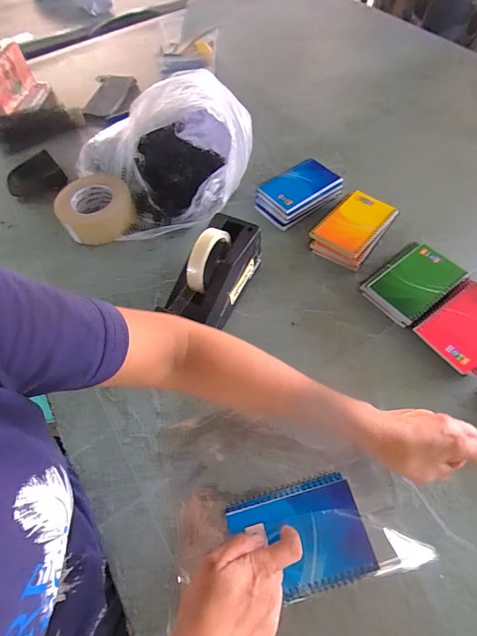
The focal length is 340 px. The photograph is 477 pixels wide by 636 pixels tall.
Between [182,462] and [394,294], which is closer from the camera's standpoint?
[182,462]

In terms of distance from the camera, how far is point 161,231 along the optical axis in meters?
0.601

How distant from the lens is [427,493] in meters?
0.395

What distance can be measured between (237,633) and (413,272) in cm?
48.4

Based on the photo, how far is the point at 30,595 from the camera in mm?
221

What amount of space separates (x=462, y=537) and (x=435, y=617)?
8.3 centimetres

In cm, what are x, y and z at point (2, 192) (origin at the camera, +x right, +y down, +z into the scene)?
(-51.8, -27.5, 74.4)

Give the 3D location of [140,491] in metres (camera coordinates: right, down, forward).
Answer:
(-0.121, 0.215, 0.420)

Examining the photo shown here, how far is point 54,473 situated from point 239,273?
12.72 inches

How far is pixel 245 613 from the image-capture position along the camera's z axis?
26.1 centimetres

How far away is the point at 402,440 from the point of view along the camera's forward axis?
30.5 cm

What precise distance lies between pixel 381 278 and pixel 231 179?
289mm

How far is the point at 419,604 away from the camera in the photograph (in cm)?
34.9

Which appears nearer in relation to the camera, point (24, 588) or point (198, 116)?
point (24, 588)

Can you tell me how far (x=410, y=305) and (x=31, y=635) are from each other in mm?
528

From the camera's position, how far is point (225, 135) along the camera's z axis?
28.28 inches

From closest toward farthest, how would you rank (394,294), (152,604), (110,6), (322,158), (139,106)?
(152,604), (394,294), (139,106), (322,158), (110,6)

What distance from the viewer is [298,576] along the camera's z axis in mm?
323

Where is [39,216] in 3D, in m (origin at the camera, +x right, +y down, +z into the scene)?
(-0.413, -0.211, 0.706)

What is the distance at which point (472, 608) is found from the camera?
0.346 m

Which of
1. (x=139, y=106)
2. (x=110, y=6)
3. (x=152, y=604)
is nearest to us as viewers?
(x=152, y=604)

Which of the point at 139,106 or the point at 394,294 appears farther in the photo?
the point at 139,106

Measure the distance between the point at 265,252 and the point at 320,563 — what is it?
44.4 centimetres
